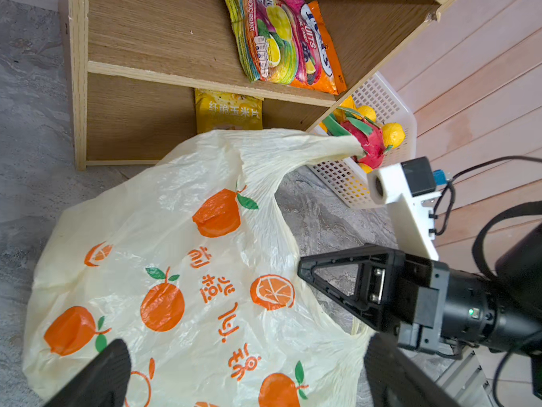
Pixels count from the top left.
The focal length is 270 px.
**Question:** Point (171,365): more than 42 centimeters from the lens or not? (Y/N)
**Answer:** N

**Question:** camera to point (292,183) distance pls
**Answer:** 53.0 centimeters

**Question:** Need to know the nearer one: point (290,222) or point (149,332).
**Answer:** point (149,332)

